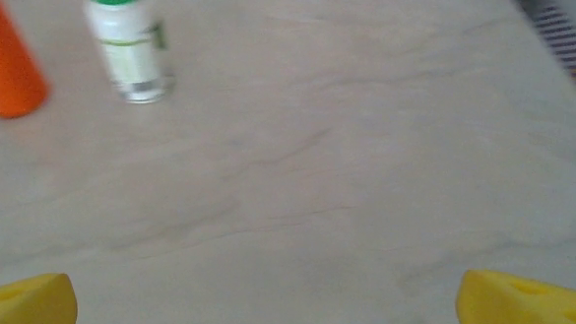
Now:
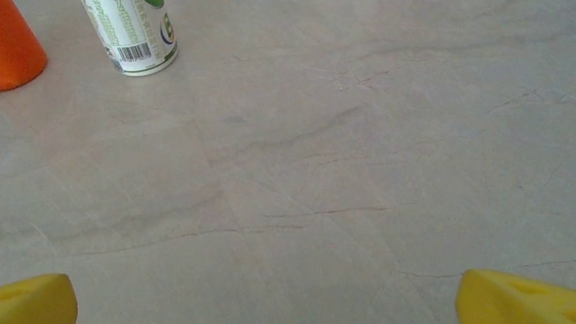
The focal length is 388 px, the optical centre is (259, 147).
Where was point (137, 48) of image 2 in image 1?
[146, 83]
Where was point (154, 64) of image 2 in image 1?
[158, 94]
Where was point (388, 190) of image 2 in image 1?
[354, 194]
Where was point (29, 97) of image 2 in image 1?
[41, 124]
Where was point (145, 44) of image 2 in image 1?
[153, 80]
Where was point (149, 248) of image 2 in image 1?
[189, 249]
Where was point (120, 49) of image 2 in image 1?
[131, 84]
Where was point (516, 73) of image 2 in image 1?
[431, 101]
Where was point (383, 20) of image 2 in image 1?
[336, 54]
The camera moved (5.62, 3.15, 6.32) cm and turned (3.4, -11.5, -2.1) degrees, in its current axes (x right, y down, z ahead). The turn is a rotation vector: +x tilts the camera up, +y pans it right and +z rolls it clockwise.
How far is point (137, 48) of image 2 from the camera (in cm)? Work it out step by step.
Same point in image 1: (146, 83)
Lens distortion: small
With the camera's turn undone = (146, 83) rotated by (-3.4, 11.5, 2.1) degrees = (229, 106)
Disparity in x = 229 - 137 = 92 px
Pixels from centre = 229 - 259 = -30 px
Depth = (focal length × move right - pixels from centre × move ahead) / disparity = (388 × 5.62 - (-30) × 6.32) / 92 = (2180.56 - (-189.6)) / 92 = 2370.16 / 92 = 25.8 cm
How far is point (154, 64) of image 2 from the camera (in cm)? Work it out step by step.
Same point in image 1: (158, 94)
Lens distortion: small
With the camera's turn undone = (158, 94) rotated by (-3.4, 11.5, 2.1) degrees = (240, 116)
Disparity in x = 240 - 154 = 86 px
Pixels from centre = 240 - 259 = -19 px
Depth = (focal length × move right - pixels from centre × move ahead) / disparity = (388 × 5.62 - (-19) × 6.32) / 86 = (2180.56 - (-120.08)) / 86 = 2300.64 / 86 = 26.8 cm
